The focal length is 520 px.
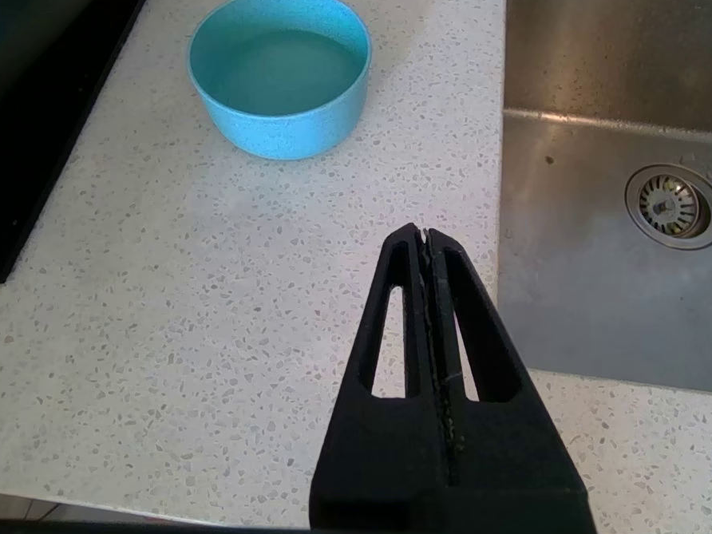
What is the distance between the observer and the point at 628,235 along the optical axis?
0.438 m

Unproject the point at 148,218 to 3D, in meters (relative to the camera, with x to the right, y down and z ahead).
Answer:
(-0.132, -0.031, 0.331)

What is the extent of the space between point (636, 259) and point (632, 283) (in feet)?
0.081

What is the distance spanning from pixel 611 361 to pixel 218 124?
1.077ft

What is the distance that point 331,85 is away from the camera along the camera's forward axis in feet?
1.196

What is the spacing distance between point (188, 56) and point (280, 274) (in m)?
0.145

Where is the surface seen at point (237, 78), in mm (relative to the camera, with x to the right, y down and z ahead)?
(-84, -133, 363)

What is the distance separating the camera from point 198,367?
11.31 inches

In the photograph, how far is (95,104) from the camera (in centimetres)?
37.4

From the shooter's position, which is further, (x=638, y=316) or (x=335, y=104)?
(x=638, y=316)

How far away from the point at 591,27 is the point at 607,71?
46 millimetres

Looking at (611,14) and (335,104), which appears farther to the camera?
(611,14)

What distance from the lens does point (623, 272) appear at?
16.59 inches

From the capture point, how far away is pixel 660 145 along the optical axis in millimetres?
487

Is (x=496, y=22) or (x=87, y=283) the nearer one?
(x=87, y=283)

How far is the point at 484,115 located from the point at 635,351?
213 millimetres

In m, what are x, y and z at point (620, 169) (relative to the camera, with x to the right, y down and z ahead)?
(0.248, -0.091, 0.470)

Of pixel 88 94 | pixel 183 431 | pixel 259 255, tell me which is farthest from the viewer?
pixel 88 94

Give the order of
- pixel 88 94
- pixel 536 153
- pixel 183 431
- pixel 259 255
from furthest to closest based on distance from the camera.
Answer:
1. pixel 536 153
2. pixel 88 94
3. pixel 259 255
4. pixel 183 431

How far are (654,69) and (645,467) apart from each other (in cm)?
35.8

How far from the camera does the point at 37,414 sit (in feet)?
0.908

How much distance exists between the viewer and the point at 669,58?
1.449 feet

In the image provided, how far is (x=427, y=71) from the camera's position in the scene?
0.389 metres
